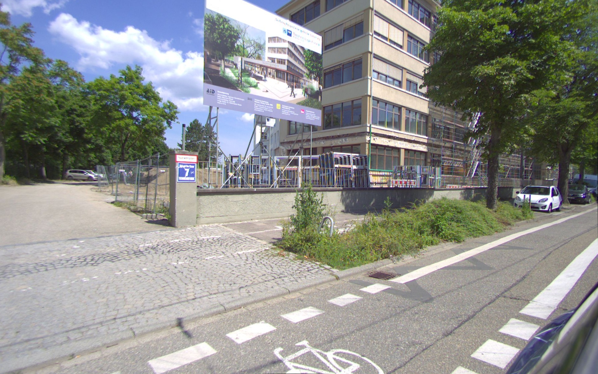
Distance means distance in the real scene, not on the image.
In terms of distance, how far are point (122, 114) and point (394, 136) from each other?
26683mm

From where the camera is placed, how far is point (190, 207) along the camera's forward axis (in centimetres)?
836

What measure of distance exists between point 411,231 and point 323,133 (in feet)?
83.5

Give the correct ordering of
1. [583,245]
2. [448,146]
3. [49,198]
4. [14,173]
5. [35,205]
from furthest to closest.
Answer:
[448,146] > [14,173] > [49,198] > [35,205] > [583,245]

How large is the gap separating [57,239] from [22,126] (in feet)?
102

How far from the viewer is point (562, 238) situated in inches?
323

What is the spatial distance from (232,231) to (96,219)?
466cm

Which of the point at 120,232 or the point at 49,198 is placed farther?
the point at 49,198

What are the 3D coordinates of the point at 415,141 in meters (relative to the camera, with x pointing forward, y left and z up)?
(33.78, -13.11, 4.43)

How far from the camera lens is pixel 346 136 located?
3017 centimetres

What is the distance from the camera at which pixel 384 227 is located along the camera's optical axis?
27.6 ft

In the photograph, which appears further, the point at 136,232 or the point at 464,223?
the point at 464,223

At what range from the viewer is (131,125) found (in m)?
30.3

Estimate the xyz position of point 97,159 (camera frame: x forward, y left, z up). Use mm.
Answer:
(55386, 35469, 4098)

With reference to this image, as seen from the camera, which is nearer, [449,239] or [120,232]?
[120,232]

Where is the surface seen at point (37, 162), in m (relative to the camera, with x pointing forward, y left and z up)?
(41.77, 34.80, 2.66)

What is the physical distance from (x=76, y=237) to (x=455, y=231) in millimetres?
9104

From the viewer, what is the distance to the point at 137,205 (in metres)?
12.0

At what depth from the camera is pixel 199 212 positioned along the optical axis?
8.61 meters

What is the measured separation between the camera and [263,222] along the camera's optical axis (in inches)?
372

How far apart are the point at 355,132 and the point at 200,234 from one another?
23.9 metres

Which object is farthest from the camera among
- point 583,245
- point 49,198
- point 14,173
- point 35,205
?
point 14,173

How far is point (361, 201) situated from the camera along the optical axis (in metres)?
13.3
